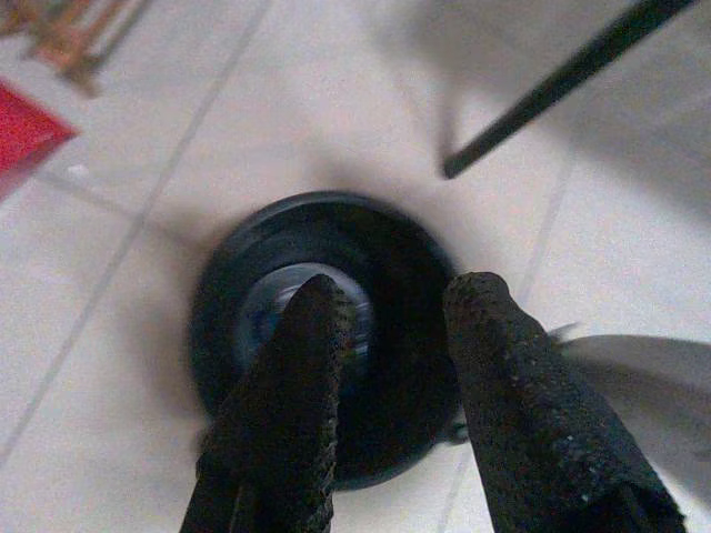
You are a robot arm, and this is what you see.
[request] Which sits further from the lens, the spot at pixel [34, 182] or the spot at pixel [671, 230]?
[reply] spot at pixel [671, 230]
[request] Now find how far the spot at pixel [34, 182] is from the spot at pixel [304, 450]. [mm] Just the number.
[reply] 650
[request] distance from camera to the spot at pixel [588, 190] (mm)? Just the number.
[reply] 791
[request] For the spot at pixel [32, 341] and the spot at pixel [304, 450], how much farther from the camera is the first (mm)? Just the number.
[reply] 487
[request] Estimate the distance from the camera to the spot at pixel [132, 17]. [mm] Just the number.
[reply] 607
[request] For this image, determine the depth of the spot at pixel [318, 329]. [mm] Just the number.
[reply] 78
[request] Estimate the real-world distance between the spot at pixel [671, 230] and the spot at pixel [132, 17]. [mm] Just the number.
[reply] 963
